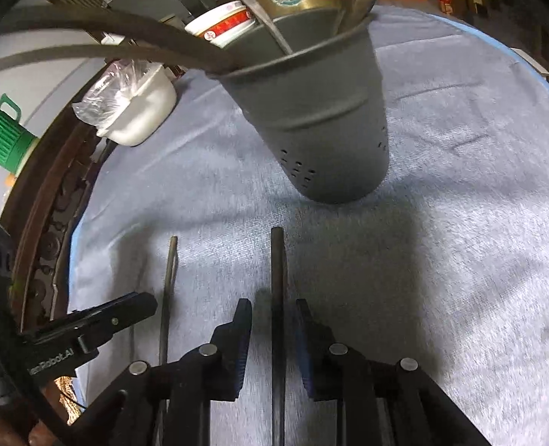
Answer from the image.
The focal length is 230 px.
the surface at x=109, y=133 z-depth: 0.322 m
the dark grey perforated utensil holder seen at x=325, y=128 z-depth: 0.091 m
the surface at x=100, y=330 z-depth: 0.094 m
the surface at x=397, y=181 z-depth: 0.132 m
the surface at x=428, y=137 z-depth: 0.135 m
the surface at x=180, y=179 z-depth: 0.239 m
